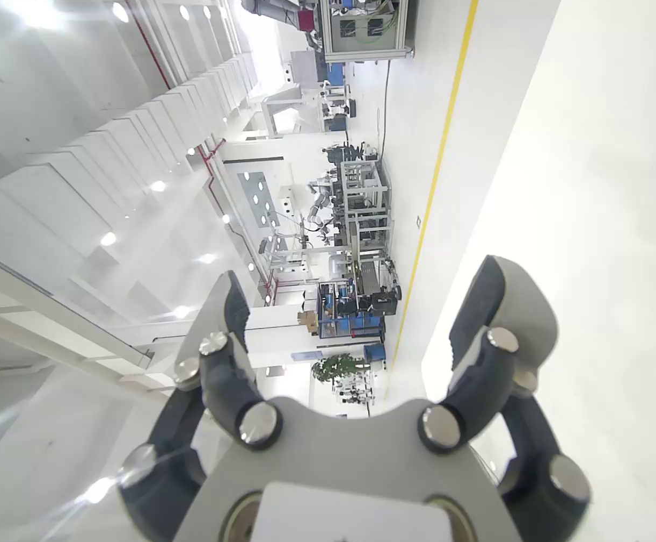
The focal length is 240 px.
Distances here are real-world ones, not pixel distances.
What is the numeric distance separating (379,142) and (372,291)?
2823 mm

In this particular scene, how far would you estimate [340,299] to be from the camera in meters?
5.480

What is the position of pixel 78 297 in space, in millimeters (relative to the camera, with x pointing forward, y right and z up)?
(3184, -2910, -288)

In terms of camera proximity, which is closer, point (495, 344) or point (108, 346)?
point (495, 344)

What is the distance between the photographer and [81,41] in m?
2.161

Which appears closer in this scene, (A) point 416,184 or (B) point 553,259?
(B) point 553,259

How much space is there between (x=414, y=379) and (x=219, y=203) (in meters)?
5.973

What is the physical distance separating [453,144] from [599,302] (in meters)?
1.953

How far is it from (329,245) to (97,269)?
3326 mm

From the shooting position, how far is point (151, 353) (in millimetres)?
4714

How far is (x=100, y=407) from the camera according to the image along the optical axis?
408.7 cm

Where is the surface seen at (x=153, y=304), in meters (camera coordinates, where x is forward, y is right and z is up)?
(4.519, -2.960, -0.546)

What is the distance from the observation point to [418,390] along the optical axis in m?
3.323

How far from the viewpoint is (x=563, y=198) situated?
0.723ft

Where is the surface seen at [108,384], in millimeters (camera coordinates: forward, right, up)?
(4193, -3332, -1712)

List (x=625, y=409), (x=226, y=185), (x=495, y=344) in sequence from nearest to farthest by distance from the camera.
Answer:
(x=495, y=344) < (x=625, y=409) < (x=226, y=185)

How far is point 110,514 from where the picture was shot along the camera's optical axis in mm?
4166

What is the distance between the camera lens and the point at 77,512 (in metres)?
3.747

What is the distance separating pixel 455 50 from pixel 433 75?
37.9 cm

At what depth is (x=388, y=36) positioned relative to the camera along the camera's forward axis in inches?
87.87

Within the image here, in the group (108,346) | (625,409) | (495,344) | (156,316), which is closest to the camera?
(495,344)

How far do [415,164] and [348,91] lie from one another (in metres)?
4.377

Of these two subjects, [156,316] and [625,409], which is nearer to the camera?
[625,409]
